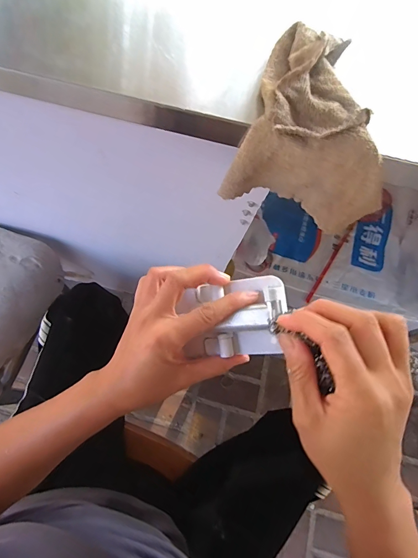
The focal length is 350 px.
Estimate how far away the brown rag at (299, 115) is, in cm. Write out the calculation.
Opposite edges: (299, 22), (233, 198)
True size ≈ 19.6 cm
Size in the image = sqrt((299 - 233)^2 + (198 - 22)^2) = 188 px
Depth = focal length * true size / size in the image = 350 * 19.6 / 188 = 36.5 cm
